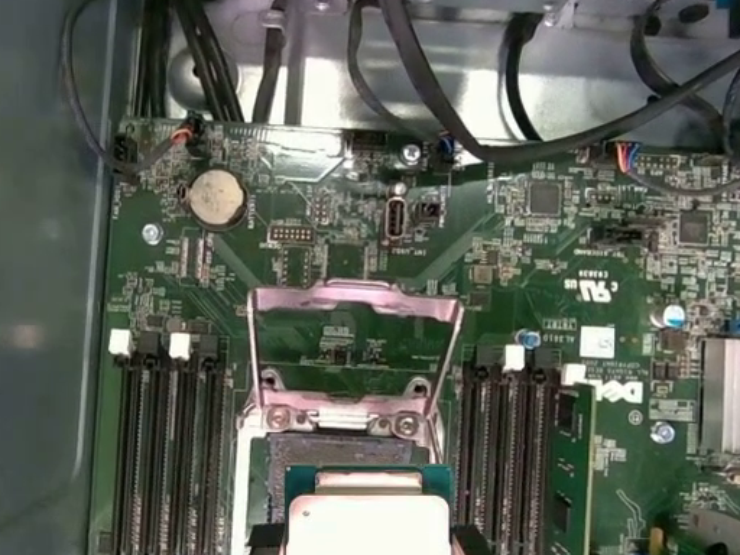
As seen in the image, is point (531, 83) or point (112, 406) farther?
point (531, 83)

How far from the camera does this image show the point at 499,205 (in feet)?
0.726

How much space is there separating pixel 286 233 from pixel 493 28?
0.396ft

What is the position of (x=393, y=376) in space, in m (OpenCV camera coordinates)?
(0.009, 0.037, 0.212)

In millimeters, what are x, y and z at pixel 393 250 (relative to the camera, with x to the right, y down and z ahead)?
(9, -10, 216)

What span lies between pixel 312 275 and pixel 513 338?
78 mm

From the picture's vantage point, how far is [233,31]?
0.237 m

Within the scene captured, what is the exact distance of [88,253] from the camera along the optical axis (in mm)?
198

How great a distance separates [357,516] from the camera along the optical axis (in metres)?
0.144

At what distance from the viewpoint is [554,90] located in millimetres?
241

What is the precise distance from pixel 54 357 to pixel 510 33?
8.28 inches

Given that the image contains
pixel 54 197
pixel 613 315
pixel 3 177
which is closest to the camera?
pixel 3 177

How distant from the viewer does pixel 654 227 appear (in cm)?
22.5

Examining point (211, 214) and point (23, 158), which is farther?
point (211, 214)

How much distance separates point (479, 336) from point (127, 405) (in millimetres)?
131

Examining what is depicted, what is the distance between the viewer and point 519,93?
23.9cm

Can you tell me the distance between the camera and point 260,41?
0.777 ft

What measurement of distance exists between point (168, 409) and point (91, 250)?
6.3 cm

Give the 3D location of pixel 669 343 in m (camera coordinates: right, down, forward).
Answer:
(0.111, 0.025, 0.218)

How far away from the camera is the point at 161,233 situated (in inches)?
8.22

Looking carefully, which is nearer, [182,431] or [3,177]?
[3,177]

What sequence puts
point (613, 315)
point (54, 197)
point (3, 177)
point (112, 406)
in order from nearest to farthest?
1. point (3, 177)
2. point (54, 197)
3. point (112, 406)
4. point (613, 315)

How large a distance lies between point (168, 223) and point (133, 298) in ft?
0.100
